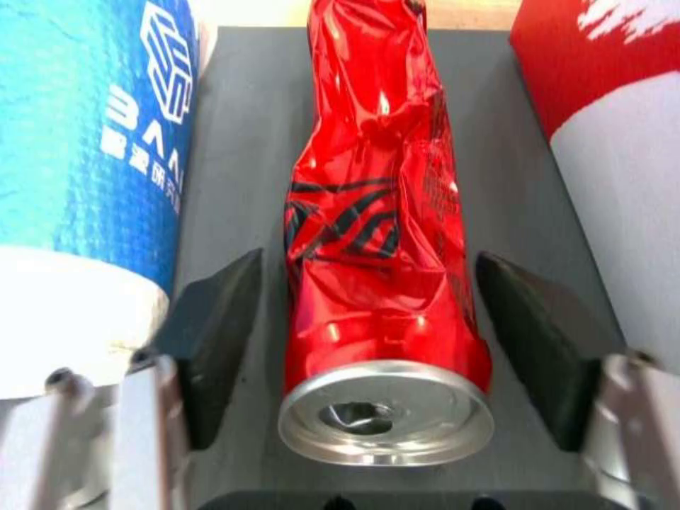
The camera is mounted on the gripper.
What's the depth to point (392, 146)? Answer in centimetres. 10.0
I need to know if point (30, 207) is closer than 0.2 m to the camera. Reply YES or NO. YES
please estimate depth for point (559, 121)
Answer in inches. 6.1
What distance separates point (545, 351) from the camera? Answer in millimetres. 95
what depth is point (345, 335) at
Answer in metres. 0.074
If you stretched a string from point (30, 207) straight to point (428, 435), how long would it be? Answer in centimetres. 10.4
